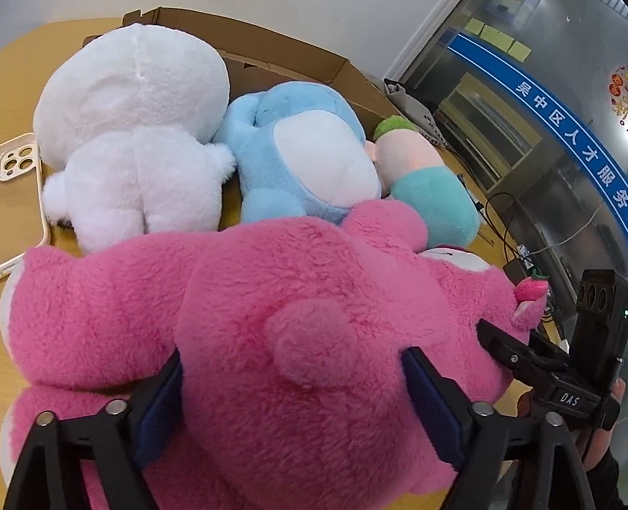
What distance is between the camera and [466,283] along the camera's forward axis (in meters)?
0.176

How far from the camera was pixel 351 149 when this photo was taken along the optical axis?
0.214 meters

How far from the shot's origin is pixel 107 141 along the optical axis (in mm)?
124

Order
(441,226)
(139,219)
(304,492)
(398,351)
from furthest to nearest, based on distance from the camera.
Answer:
(441,226)
(139,219)
(398,351)
(304,492)

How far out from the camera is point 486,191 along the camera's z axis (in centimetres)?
82.1

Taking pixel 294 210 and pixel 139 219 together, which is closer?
pixel 139 219

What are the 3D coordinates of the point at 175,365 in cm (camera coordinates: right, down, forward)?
(-4.9, 3.9, 8.5)

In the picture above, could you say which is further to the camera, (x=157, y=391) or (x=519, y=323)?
(x=519, y=323)

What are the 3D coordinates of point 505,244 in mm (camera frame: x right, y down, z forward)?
(497, -35, 610)

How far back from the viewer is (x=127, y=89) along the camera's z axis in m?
0.118

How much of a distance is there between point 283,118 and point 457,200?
0.634 feet

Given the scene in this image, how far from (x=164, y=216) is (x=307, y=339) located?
12.5 centimetres

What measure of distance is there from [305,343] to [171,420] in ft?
0.175

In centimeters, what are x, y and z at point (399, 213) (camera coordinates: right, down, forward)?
(6.9, -3.4, 21.9)

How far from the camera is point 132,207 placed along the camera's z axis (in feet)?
0.467

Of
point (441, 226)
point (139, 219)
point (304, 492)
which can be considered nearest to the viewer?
point (304, 492)

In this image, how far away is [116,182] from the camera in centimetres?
13.2

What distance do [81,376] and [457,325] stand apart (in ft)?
0.628

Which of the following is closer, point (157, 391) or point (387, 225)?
point (157, 391)

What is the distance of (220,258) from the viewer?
0.326 feet

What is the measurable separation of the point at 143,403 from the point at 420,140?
1.179ft

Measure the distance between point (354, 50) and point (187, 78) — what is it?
3.349 ft

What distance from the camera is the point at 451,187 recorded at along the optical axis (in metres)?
0.274
